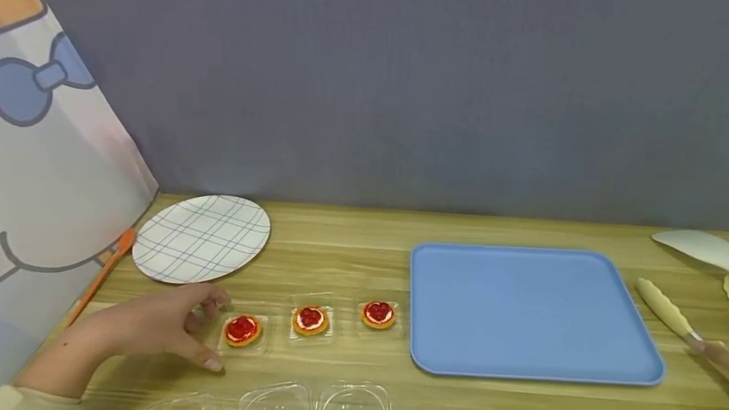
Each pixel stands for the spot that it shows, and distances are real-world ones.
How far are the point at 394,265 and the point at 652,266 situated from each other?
1.312 feet

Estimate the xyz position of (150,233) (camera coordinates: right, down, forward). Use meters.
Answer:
(-0.331, 0.048, 0.654)

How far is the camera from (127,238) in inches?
25.44

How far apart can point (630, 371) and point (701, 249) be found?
0.280 m

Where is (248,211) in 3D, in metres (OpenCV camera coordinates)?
(-0.193, 0.012, 0.696)

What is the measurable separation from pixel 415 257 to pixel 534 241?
199mm

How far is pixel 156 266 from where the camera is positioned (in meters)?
0.606

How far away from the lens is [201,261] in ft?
2.011

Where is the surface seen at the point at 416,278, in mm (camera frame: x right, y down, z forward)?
(74, 115, 577)

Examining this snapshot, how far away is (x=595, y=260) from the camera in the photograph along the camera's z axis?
595mm

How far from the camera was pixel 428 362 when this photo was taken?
0.490m

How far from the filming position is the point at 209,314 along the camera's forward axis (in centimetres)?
53.8

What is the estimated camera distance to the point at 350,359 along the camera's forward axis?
1.640 ft

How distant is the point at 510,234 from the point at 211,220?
48.4cm

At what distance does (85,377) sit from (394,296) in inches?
13.47

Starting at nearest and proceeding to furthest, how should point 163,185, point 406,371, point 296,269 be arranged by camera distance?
point 406,371 → point 296,269 → point 163,185

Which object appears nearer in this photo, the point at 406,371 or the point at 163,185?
the point at 406,371

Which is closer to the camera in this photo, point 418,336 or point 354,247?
point 418,336

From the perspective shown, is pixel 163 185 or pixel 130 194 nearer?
pixel 130 194

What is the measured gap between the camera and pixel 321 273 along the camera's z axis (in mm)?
590

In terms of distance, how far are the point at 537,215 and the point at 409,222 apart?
215mm

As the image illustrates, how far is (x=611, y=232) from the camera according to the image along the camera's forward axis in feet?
2.177

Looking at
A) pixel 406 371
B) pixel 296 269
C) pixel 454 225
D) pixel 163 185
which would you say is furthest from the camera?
pixel 163 185
